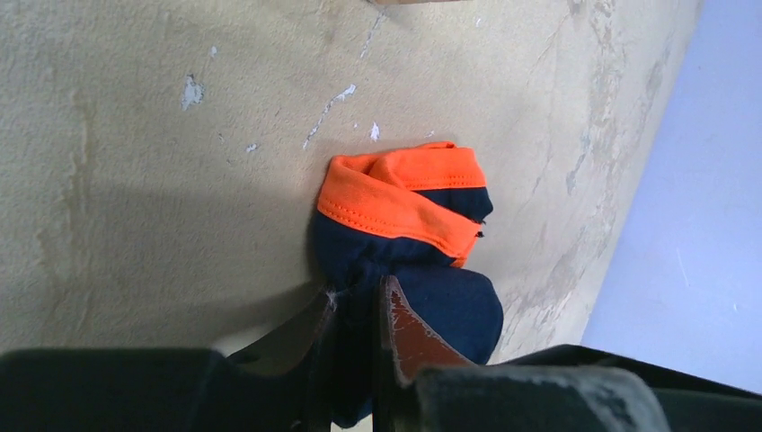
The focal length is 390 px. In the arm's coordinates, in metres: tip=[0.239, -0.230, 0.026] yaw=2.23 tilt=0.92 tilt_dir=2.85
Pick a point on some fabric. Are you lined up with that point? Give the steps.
Fabric: pixel (403, 200)
Going straight down, the gripper lands at: (333, 268)
Error right in the picture ≈ 0.018 m
Error up in the picture ≈ 0.030 m
Picture right, in the arm's axes = (cos(yaw), sin(yaw)) = (cos(2.23), sin(2.23)) = (-0.612, 0.790)
Picture up, in the arm's axes = (-sin(yaw), cos(yaw)) = (-0.790, -0.612)
Move = error right × picture right + error up × picture up = 0.018 × (-0.612, 0.790) + 0.030 × (-0.790, -0.612) = (-0.035, -0.004) m
Target = tip + move = (0.239, -0.230) + (-0.035, -0.004) = (0.204, -0.234) m
Distance to move = √((-0.035)² + (-0.004)²) = 0.035 m
Lined up (within 0.02 m)? 0.035 ≥ 0.02, so no
